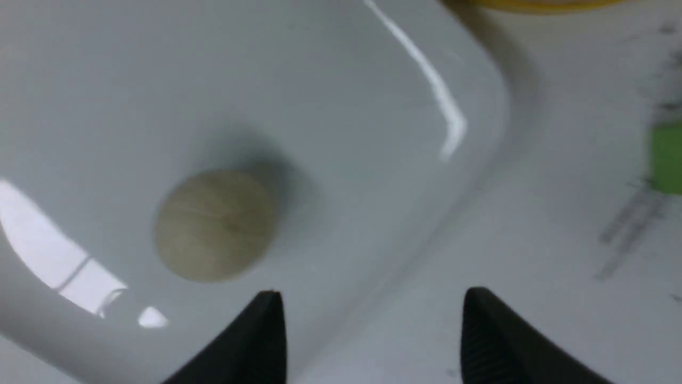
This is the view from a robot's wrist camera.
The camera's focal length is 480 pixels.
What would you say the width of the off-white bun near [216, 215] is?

Looks like 5.1 cm.

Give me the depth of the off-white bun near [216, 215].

Its depth is about 20.8 cm.

